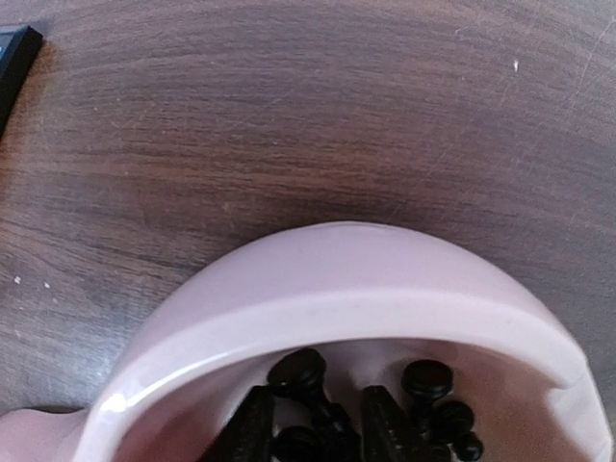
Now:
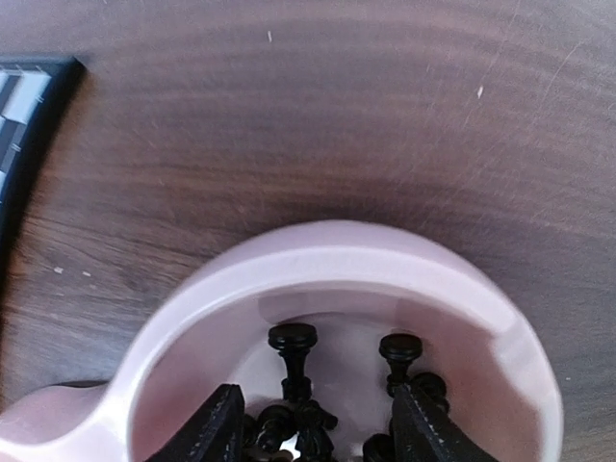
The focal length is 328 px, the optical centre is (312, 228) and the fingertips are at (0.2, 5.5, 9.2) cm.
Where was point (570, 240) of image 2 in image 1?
[608, 243]
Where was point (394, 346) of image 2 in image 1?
[420, 382]
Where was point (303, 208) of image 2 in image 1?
[307, 205]
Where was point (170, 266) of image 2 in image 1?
[140, 278]
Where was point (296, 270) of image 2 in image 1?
[315, 325]
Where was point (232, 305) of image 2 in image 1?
[223, 367]
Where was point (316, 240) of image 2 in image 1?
[340, 273]
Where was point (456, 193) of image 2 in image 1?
[493, 188]
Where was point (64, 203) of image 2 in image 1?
[17, 199]
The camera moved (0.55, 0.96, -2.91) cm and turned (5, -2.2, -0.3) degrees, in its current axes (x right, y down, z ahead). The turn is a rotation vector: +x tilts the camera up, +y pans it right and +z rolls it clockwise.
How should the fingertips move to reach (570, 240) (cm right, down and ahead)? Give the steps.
In image 1: (608, 243)
Lens distortion: too large to triangulate
Estimated depth ≈ 12.0 cm
Right of the camera ≈ 12.1 cm
Down from the camera ≈ 0.5 cm
Offset = (right, down, depth) − fingertips = (12.1, 0.5, 12.0) − (0.2, 5.5, 9.2) = (11.9, -5.0, 2.8) cm
Would the fingertips close on that exact spot? no
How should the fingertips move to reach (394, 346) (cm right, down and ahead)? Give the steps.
In image 1: (420, 382)
Lens distortion: too large to triangulate
Estimated depth ≈ 10.1 cm
Right of the camera ≈ 2.7 cm
Down from the camera ≈ 3.9 cm
Offset = (right, down, depth) − fingertips = (2.7, 3.9, 10.1) − (0.2, 5.5, 9.2) = (2.5, -1.6, 0.9) cm
Would the fingertips close on that exact spot? maybe
